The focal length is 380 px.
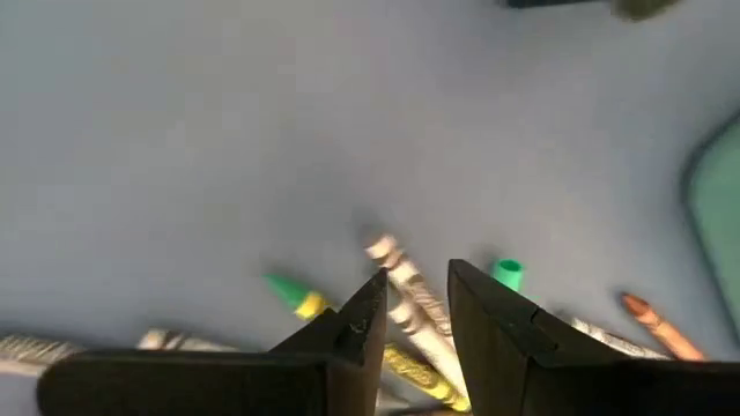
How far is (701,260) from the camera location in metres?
0.172

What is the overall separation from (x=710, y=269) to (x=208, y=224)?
0.721 ft

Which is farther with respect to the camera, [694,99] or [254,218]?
[694,99]

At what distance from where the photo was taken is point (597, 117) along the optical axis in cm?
14.2

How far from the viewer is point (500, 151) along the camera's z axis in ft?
0.442

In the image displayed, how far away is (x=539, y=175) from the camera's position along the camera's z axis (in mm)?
141

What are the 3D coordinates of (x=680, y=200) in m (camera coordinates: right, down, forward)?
(0.134, -0.005, 0.161)

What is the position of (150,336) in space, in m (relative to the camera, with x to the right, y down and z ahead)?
(-0.070, 0.039, 0.117)

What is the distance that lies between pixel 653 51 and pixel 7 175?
21.6 cm

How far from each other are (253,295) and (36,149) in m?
0.072

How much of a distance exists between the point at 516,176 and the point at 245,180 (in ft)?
0.312

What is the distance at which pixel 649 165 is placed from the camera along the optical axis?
0.502ft

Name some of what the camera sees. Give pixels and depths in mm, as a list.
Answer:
- white-wrapped wax crayon (407, 294): 135 mm

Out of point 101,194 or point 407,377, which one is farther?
point 407,377

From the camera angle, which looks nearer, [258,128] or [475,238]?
[258,128]

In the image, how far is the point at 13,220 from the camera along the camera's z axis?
4.01 inches

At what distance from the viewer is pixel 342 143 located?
0.394 feet

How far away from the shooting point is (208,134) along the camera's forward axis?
0.110m
